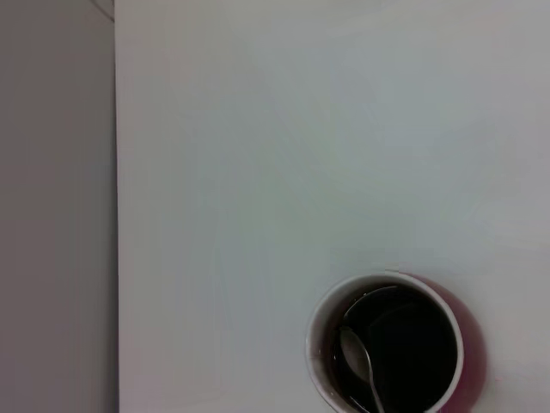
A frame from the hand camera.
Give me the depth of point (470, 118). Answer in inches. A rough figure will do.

Maybe 14 in.

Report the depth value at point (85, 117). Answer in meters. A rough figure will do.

Close to 0.49 m.

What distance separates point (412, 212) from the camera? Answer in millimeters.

Roughly 364 mm.

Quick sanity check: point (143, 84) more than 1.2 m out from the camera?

No

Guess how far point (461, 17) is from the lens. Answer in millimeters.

390 mm from the camera.

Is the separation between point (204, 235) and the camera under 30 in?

Yes

